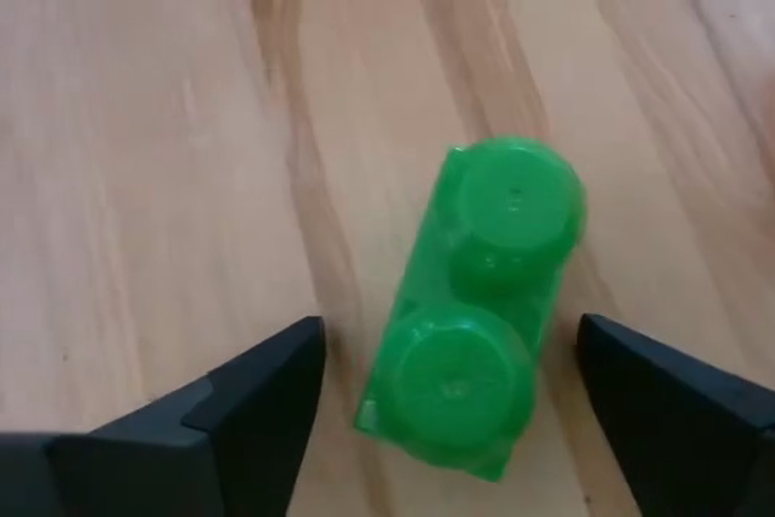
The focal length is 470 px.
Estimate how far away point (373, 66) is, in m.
0.13
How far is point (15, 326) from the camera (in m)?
0.12
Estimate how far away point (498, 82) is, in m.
0.13
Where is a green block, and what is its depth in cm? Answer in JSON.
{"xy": [448, 401], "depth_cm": 7.8}
